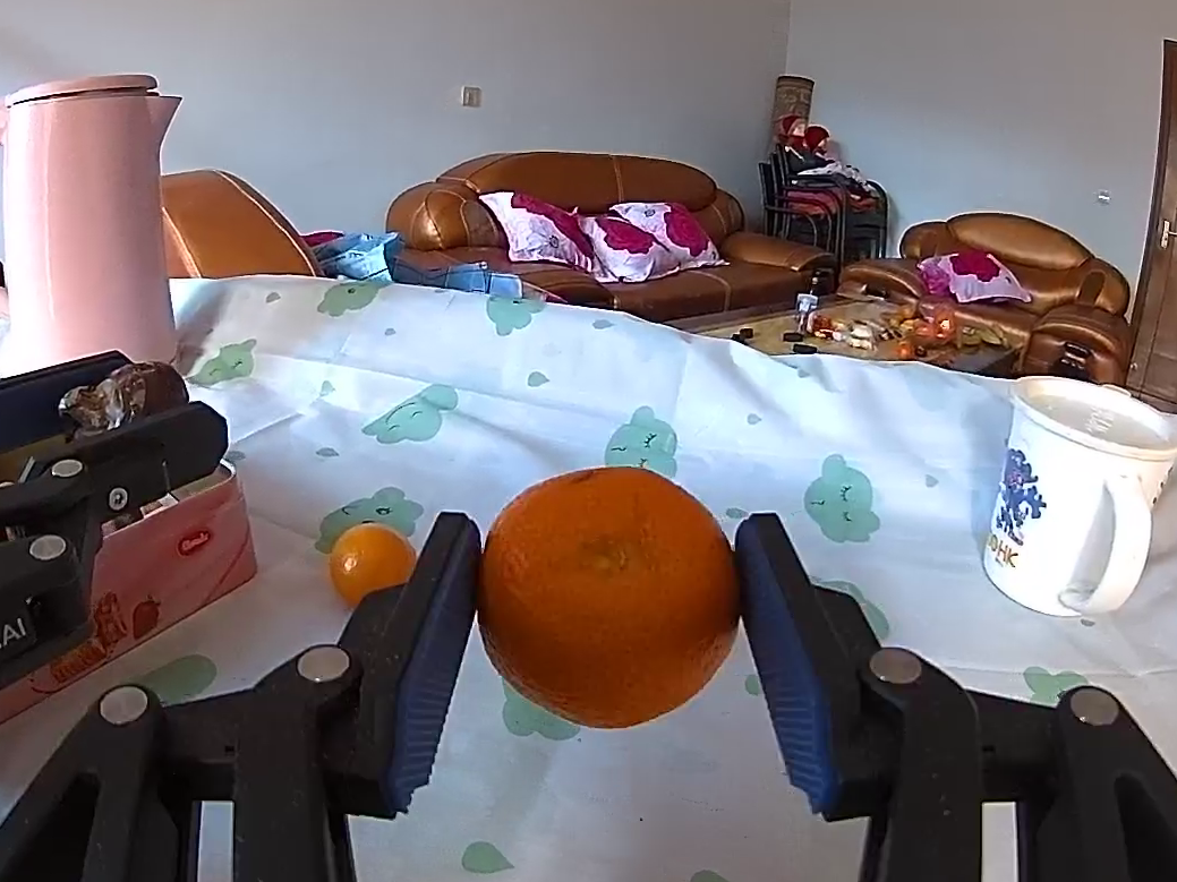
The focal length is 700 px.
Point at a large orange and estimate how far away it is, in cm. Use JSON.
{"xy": [610, 590], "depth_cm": 10.0}
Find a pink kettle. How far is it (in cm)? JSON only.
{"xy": [82, 145], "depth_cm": 35.3}
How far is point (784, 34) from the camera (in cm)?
437.8
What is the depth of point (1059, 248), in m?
3.072
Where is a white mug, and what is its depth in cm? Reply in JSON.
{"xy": [1089, 457], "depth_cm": 24.3}
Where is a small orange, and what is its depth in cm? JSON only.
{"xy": [370, 554], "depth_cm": 24.8}
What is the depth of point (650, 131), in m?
3.713
